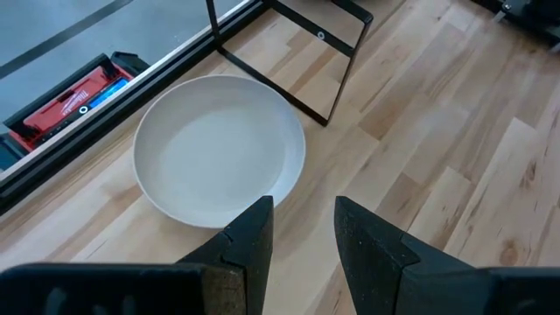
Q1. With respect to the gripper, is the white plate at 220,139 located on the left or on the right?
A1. left

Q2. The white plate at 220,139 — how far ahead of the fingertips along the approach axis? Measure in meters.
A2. ~0.258m

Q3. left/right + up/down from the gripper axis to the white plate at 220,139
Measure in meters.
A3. left by 0.090m, down by 0.045m

